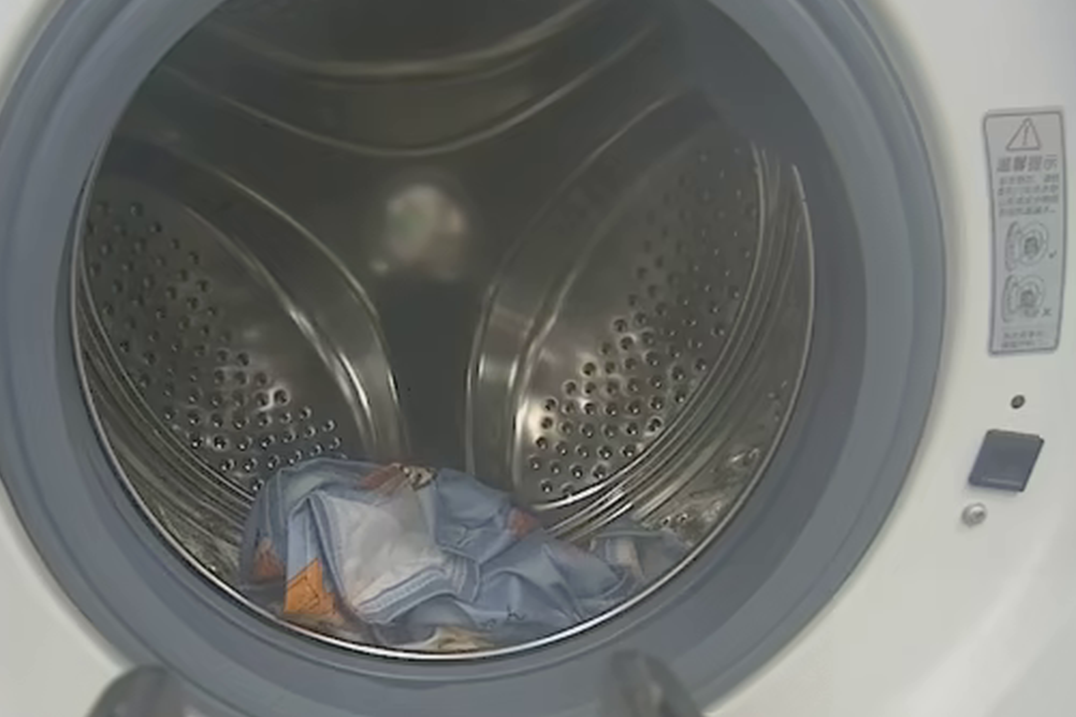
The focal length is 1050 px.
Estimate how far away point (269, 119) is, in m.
0.59
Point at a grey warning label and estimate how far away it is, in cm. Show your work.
Location: (1027, 134)
Opposite edges: (1024, 112), (1031, 353)
Apparent size = sqrt((1031 - 1024)^2 + (353 - 112)^2) = 241 px
True size: about 8.0 cm
Distance = focal length * true size / apparent size = 1050 * 8.0 / 241 = 34.9 cm
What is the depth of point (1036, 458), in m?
0.37
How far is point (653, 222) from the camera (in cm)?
64.1
